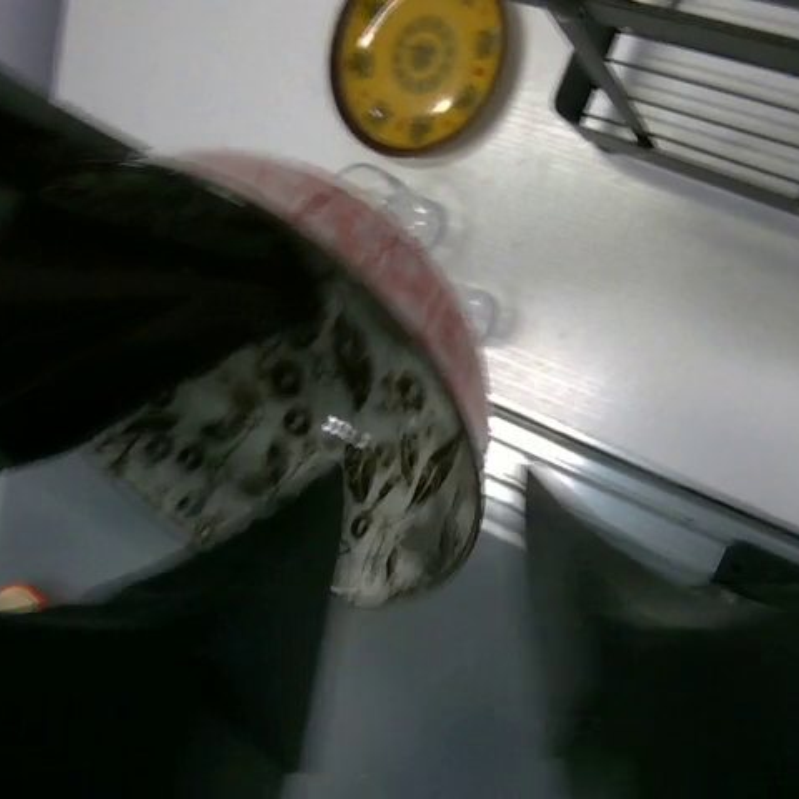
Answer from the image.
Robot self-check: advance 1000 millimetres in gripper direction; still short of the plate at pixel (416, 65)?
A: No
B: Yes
A
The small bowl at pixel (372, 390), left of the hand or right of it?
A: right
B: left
B
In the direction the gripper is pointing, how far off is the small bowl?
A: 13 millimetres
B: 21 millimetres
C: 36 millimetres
C
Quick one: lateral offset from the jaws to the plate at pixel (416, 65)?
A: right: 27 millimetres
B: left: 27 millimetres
B
